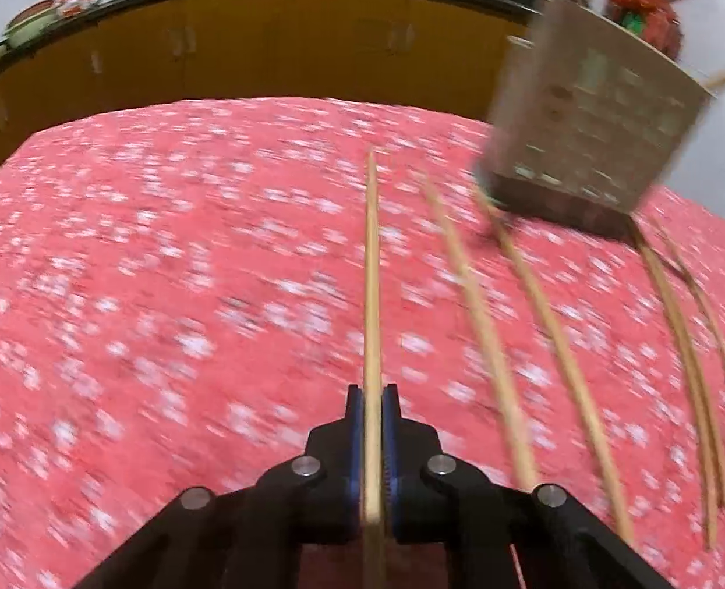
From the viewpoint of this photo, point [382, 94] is 1154mm away.
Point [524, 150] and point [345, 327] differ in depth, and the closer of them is point [345, 327].
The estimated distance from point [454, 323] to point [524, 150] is 115mm.
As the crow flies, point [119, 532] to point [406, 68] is 1344mm.
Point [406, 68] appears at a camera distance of 1071mm.
